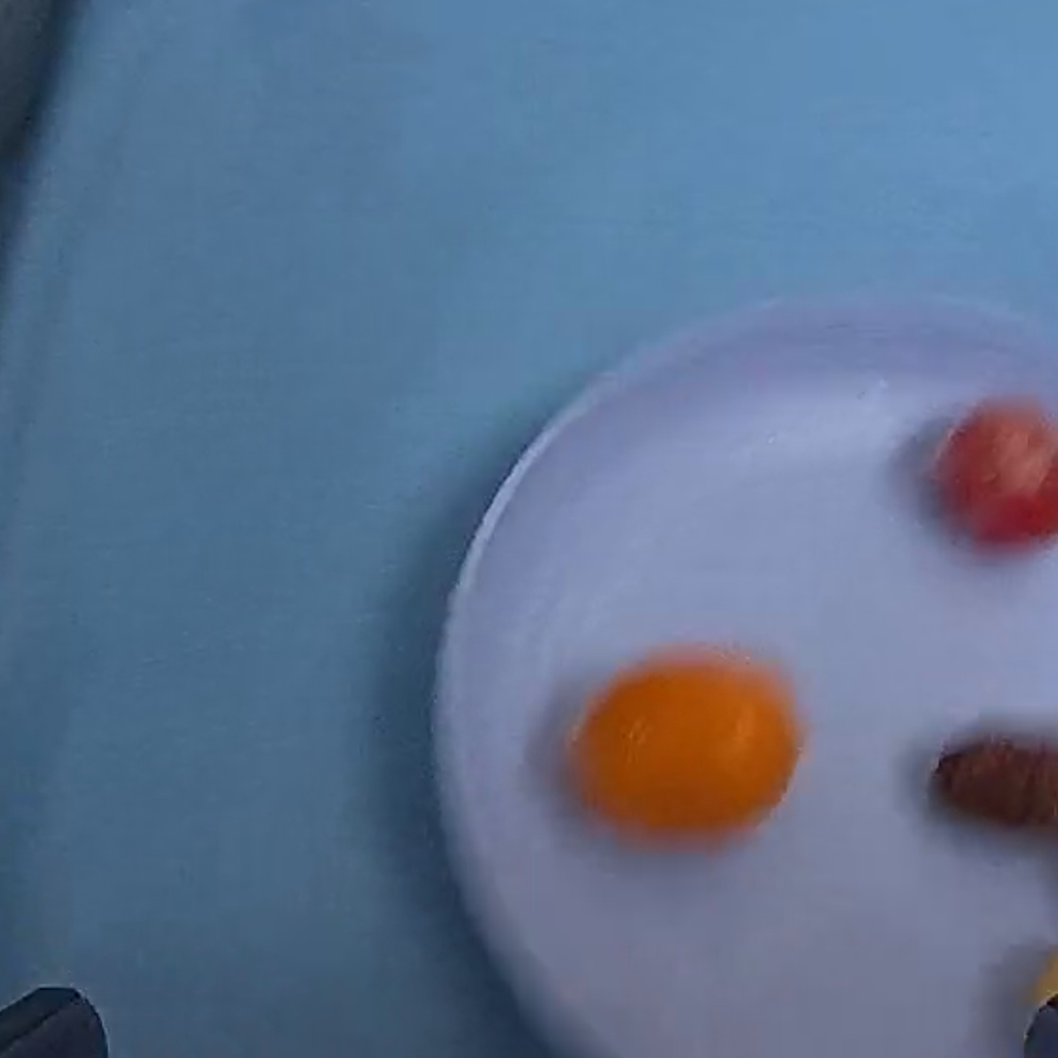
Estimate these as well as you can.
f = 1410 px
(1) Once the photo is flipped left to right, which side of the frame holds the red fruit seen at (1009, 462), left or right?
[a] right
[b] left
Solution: [b] left
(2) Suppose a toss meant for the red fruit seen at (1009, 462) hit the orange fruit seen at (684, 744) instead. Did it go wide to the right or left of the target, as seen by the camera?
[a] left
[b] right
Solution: [a] left
